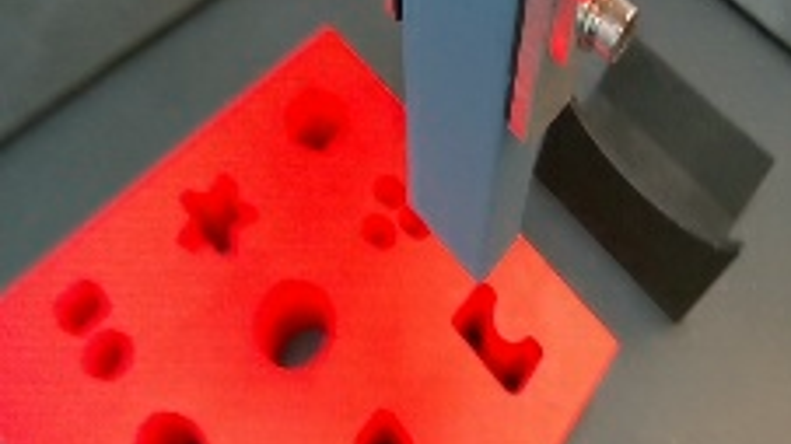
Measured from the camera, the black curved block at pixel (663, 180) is 38.2 centimeters away.
